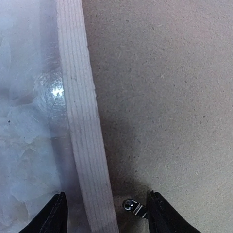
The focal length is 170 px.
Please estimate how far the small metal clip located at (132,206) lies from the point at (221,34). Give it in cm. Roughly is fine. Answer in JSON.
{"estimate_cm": 15}
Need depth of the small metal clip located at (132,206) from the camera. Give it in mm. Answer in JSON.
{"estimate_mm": 98}
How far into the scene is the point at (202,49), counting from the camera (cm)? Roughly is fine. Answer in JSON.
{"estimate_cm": 11}
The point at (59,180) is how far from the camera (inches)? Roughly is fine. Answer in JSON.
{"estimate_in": 4}
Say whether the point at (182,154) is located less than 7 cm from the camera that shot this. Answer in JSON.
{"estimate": false}
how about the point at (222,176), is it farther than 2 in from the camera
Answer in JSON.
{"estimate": true}
